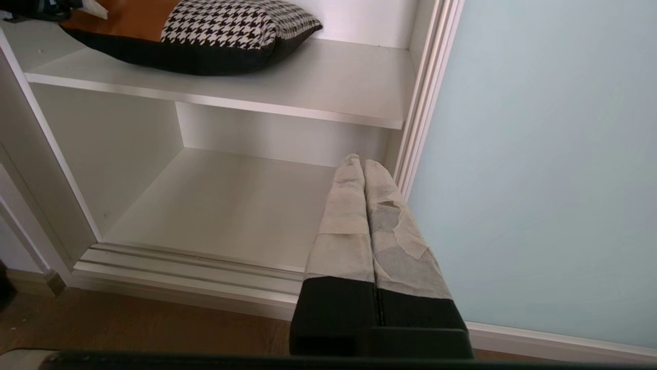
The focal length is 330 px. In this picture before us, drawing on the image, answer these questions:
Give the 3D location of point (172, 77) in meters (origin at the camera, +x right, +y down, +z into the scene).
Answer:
(-0.309, -0.213, 0.655)

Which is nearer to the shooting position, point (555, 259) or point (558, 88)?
point (558, 88)

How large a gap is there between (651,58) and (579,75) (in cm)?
7.5

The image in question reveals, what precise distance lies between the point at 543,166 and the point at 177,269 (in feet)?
2.72

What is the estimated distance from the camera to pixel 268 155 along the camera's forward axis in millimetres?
1237

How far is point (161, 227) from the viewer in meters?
0.94

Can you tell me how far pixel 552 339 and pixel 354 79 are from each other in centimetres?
73.1

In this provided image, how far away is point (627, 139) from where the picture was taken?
1.474 feet

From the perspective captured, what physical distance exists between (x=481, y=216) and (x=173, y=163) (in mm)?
1022

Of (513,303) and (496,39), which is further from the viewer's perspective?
(513,303)

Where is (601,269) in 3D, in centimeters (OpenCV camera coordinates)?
(50.3, 15.5, 59.4)

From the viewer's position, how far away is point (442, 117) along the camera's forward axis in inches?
18.45

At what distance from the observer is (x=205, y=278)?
2.718 ft

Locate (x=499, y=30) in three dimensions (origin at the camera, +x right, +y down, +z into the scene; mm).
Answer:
(207, -186, 395)

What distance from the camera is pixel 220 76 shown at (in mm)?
669

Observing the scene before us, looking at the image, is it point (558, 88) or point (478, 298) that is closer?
point (558, 88)

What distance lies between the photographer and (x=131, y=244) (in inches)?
35.05

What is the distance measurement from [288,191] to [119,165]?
49.3 centimetres

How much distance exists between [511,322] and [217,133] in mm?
1064

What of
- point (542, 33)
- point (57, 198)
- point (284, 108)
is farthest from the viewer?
point (57, 198)

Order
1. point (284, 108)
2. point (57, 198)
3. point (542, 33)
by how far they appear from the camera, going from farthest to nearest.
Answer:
point (57, 198) → point (284, 108) → point (542, 33)

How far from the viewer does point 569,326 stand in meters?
0.70

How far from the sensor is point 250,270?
858 millimetres
